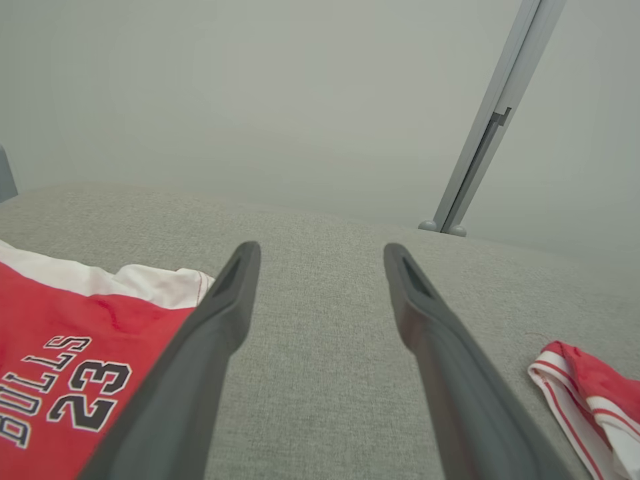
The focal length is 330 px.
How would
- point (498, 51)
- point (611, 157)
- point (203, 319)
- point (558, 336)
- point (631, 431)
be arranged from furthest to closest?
point (611, 157) > point (498, 51) > point (558, 336) > point (631, 431) > point (203, 319)

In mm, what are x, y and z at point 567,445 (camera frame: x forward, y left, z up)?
(192, -153, -127)

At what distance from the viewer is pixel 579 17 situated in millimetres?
495

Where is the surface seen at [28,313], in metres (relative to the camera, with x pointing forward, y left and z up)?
(0.210, 0.187, -0.047)

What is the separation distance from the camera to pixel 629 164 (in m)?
0.618

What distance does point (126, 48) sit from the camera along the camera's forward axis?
22.26 inches

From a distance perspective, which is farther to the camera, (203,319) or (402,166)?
(402,166)

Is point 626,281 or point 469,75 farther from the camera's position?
point 469,75

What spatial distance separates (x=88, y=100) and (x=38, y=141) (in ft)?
0.530

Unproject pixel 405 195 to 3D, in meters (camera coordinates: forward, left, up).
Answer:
(0.690, -0.182, 0.095)

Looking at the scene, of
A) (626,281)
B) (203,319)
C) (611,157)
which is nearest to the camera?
(203,319)

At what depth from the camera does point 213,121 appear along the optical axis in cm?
62.7

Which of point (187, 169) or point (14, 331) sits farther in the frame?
point (187, 169)

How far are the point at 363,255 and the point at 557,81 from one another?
0.529 meters

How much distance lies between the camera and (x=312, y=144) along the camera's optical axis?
2.100ft

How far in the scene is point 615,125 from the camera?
22.87 inches

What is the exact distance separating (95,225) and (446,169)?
0.596 m

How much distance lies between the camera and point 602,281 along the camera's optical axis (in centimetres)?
38.3

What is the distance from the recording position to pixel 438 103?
0.585 m

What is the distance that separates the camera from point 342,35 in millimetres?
536

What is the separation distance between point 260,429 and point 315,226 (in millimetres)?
233

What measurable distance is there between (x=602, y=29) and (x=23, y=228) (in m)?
0.851

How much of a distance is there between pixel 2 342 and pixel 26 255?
8.8 centimetres
